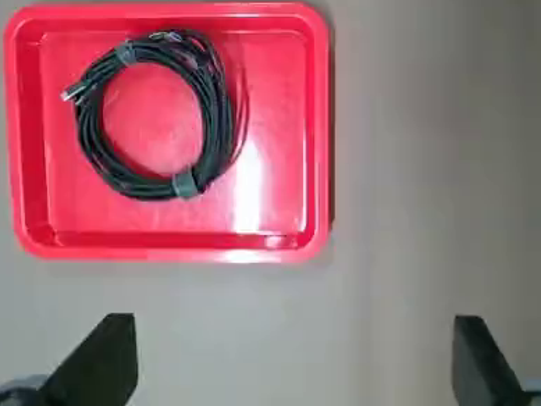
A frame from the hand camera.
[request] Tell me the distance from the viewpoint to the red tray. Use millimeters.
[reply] I'd say 589 millimeters.
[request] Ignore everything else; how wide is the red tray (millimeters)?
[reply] I'd say 337 millimeters.
